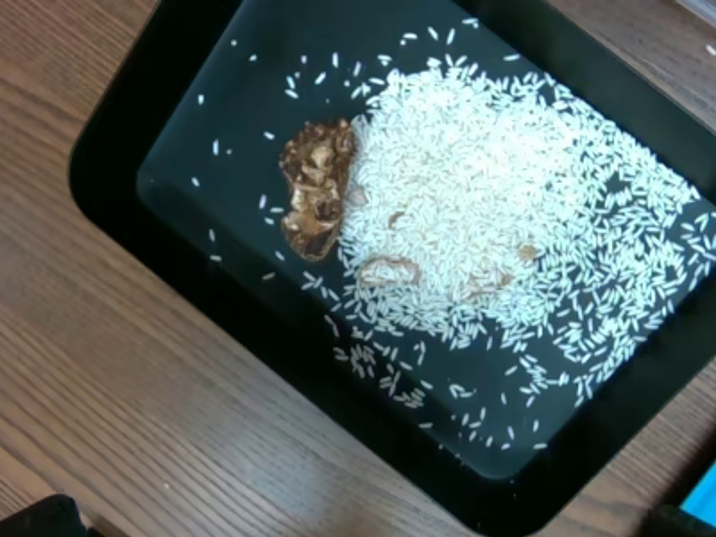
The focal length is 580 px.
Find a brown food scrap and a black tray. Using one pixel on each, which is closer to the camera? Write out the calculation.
Brown food scrap: pixel (319, 151), depth ≈ 25.3 cm
Black tray: pixel (502, 489), depth ≈ 28.9 cm
Depths: 25.3 < 28.9
Answer: brown food scrap
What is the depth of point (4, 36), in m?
0.300
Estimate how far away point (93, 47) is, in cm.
29.2
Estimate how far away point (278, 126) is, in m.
0.279
